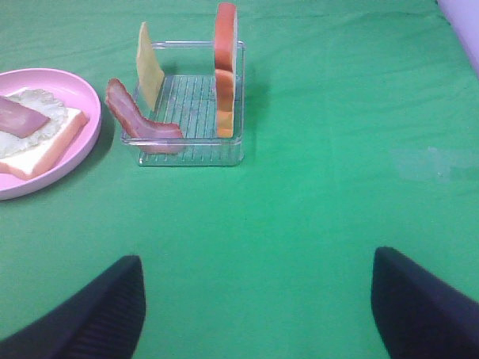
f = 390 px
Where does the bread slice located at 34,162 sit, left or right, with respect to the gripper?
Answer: Left, judging by the image.
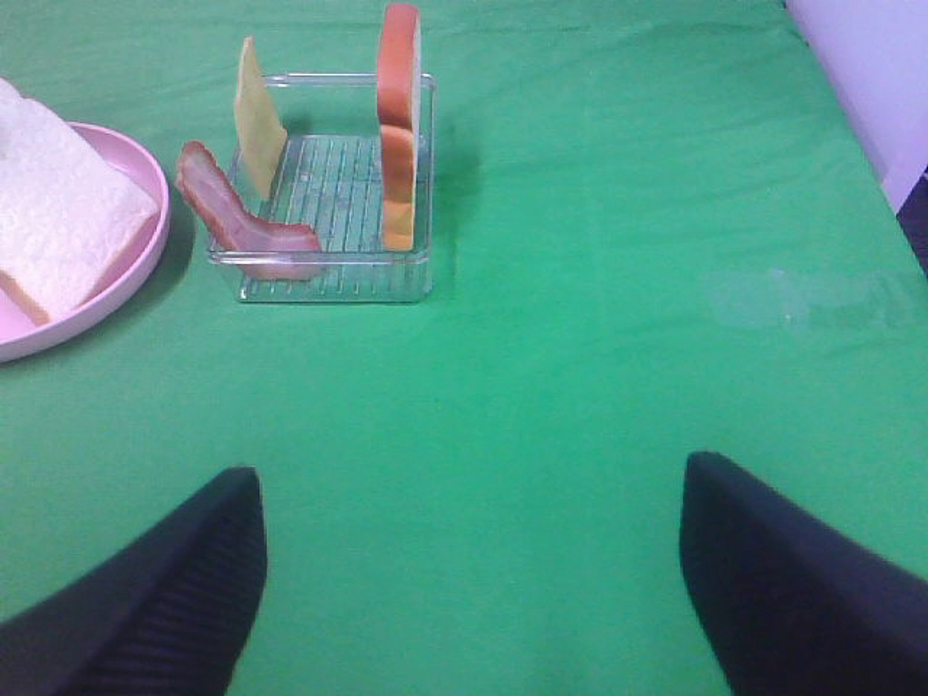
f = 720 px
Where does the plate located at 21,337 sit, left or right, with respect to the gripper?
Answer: Left, judging by the image.
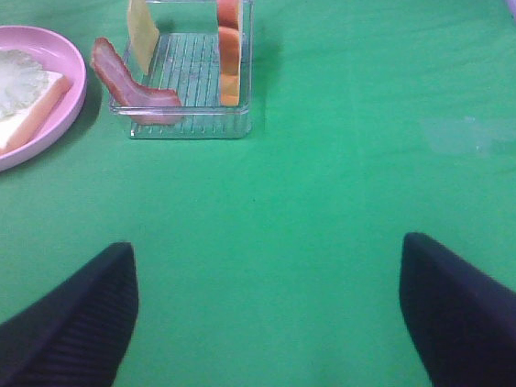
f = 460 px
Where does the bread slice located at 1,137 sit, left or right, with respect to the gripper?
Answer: Left, judging by the image.
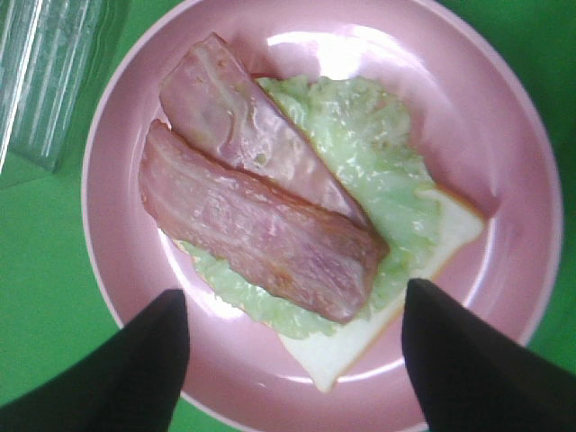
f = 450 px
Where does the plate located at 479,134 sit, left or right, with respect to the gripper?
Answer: Right, judging by the image.
